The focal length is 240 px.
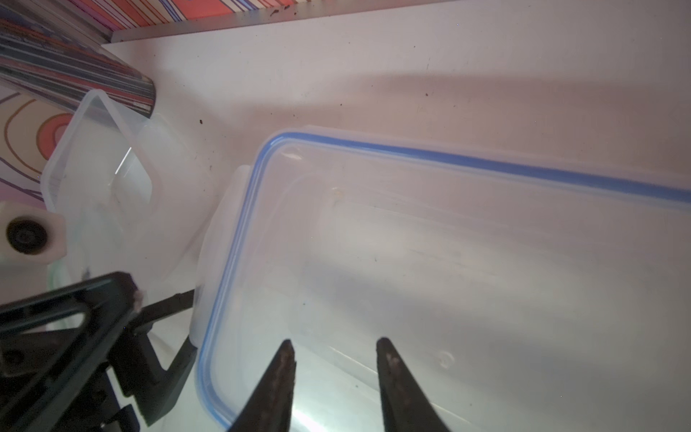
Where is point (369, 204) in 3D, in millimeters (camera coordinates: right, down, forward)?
(29, -9, 200)

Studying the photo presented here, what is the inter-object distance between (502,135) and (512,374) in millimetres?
147

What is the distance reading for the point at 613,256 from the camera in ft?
0.462

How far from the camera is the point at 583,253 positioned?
0.478 ft

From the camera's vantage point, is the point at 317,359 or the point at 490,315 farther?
the point at 317,359

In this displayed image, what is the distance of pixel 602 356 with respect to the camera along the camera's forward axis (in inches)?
5.39

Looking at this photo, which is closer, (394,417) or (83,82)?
(394,417)

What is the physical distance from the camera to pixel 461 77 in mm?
188

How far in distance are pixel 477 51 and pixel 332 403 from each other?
0.278 m

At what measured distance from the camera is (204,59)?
31.2cm

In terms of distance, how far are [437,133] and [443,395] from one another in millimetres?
175

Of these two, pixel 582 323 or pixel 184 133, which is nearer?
pixel 582 323

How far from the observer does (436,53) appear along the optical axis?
7.79 inches

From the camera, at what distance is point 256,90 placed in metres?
0.269

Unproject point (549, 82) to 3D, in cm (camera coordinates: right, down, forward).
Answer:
(14.8, -8.5, 16.6)

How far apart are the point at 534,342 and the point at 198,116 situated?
0.378 m

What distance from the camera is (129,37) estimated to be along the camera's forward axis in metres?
0.408
